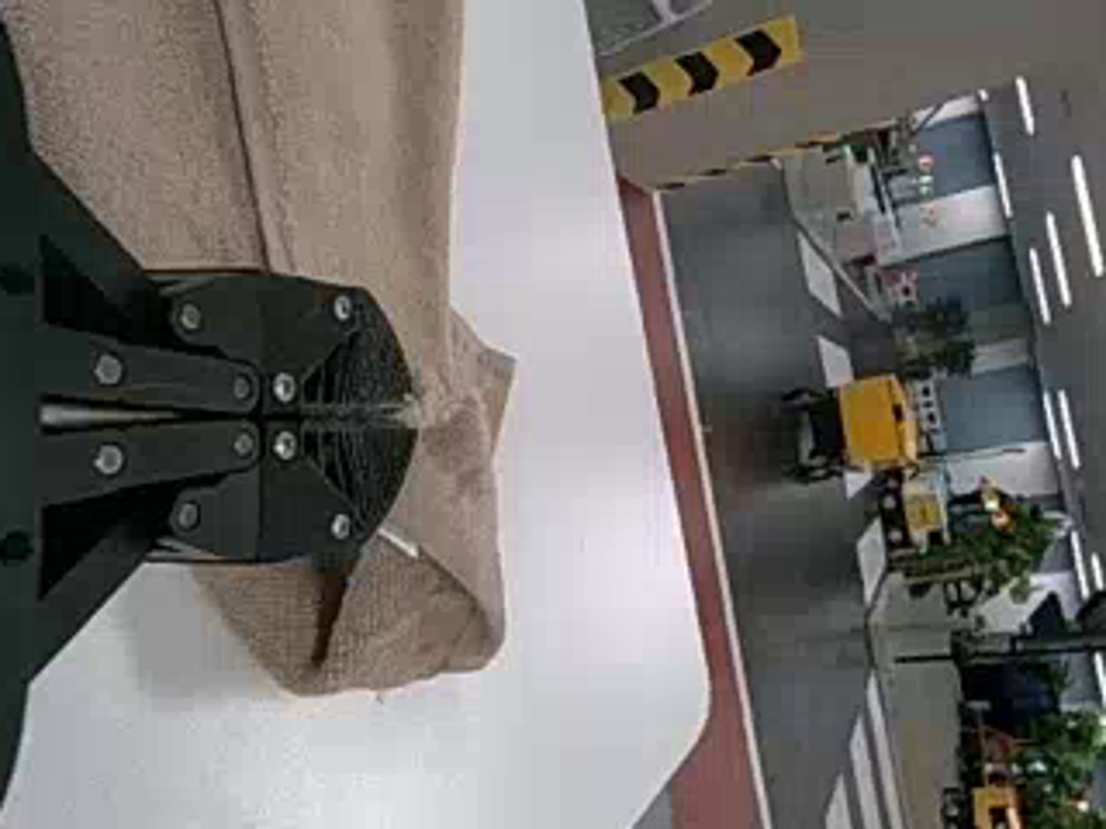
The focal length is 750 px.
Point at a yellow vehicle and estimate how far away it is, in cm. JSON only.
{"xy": [858, 419], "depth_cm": 463.1}
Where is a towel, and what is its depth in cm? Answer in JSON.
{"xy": [247, 119], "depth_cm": 25.9}
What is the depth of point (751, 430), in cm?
399.5
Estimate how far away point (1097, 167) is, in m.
6.980
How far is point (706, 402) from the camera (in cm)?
336.8
